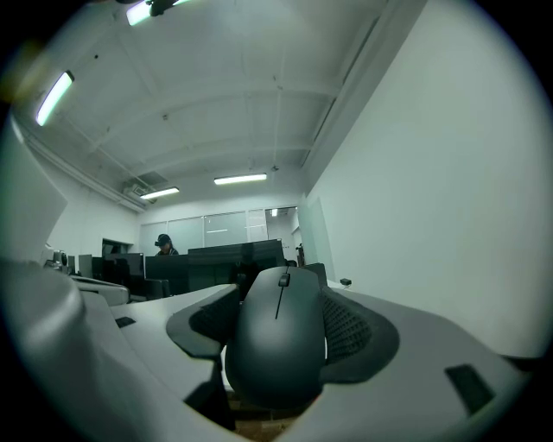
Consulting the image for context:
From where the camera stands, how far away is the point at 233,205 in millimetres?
3906

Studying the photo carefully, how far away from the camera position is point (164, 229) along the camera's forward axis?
137.47 inches

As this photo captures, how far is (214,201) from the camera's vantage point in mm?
3870

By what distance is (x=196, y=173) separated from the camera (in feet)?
12.66

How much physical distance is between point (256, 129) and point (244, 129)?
0.30 meters

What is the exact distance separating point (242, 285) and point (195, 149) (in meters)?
3.79

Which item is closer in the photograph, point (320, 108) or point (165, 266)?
point (165, 266)

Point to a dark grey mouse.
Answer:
(277, 342)

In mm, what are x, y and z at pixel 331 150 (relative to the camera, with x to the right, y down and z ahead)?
(1243, -1664, 2706)

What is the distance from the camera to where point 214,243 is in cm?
358.8

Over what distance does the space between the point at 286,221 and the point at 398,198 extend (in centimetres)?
328.4

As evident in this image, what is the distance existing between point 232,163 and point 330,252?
12.496 ft

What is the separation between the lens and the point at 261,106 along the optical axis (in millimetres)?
2239

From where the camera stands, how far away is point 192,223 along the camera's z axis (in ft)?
11.95

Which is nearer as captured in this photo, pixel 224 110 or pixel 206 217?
pixel 224 110

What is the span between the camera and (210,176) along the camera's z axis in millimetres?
4036

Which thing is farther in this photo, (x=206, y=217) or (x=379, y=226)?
(x=206, y=217)

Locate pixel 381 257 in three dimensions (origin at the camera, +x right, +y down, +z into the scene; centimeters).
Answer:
(132.9, 46.0, 139.4)
